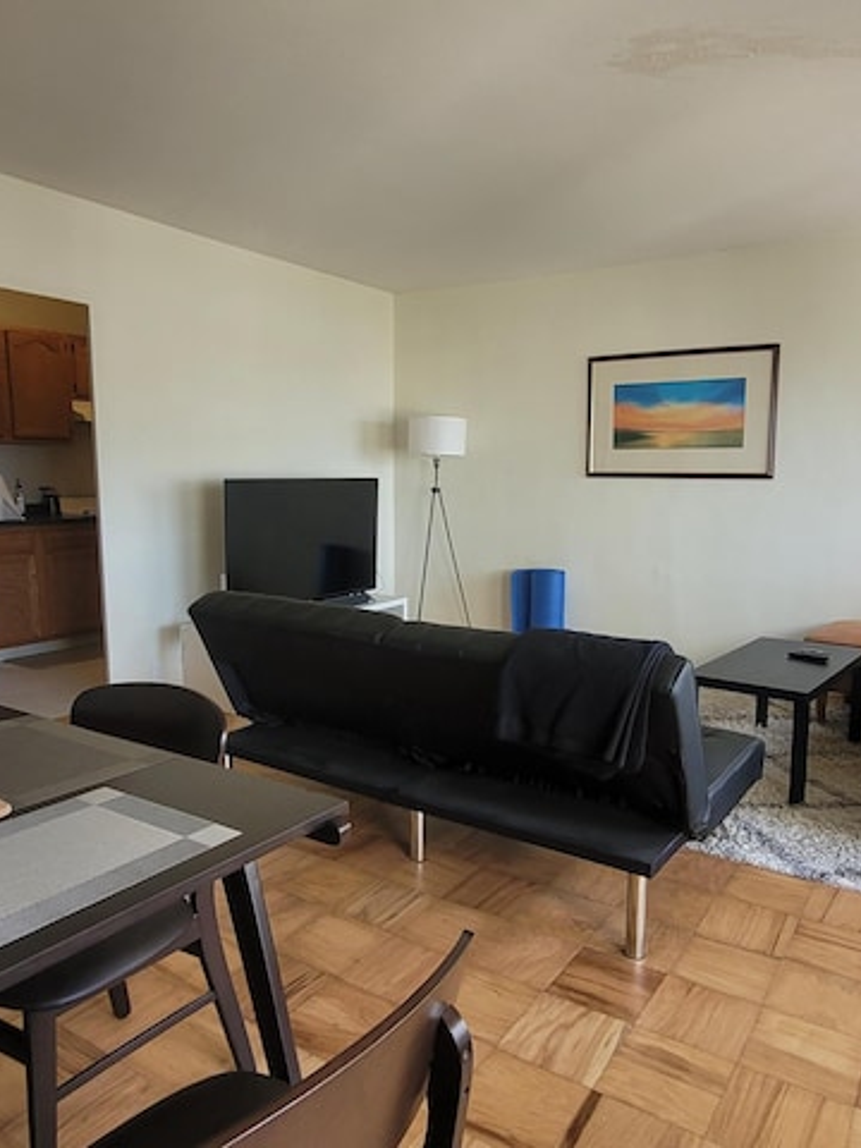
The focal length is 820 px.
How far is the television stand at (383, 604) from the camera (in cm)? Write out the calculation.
Opposite edges: (358, 604), (409, 616)
Actual size ≈ 33.7 cm
Size in the image = √((409 − 358)² + (616 − 604)²) = 52 px
Distance from the camera = focal length × actual size ÷ size in the image = 820 × 33.7 ÷ 52 = 531.4 cm
